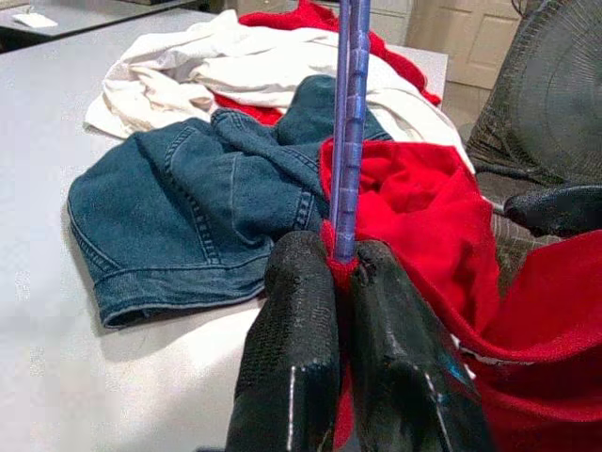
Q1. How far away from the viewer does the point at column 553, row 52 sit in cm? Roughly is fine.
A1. Approximately 77 centimeters

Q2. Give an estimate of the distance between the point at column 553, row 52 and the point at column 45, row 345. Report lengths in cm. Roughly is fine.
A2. Approximately 96 centimeters

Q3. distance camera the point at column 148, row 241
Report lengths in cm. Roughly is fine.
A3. Approximately 26 centimeters

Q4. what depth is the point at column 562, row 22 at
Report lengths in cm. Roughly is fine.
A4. Approximately 74 centimeters

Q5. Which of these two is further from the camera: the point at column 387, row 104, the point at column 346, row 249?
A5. The point at column 387, row 104

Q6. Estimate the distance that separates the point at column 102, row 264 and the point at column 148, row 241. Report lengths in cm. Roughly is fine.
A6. Approximately 3 centimeters

